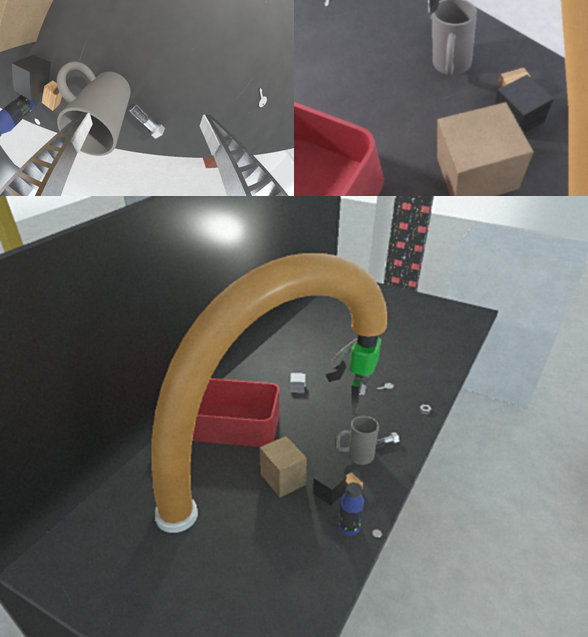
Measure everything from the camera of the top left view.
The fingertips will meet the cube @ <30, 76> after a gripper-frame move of 17.2 centimeters left, 1.8 centimeters up and 6.4 centimeters forward.
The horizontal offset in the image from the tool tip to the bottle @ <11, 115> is 26.0 centimeters left.
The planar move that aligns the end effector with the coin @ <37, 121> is 27.7 centimeters left and 11.7 centimeters down.
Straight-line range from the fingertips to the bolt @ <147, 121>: 11.8 centimeters.
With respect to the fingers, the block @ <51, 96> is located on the left.
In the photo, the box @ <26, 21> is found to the left of the gripper.
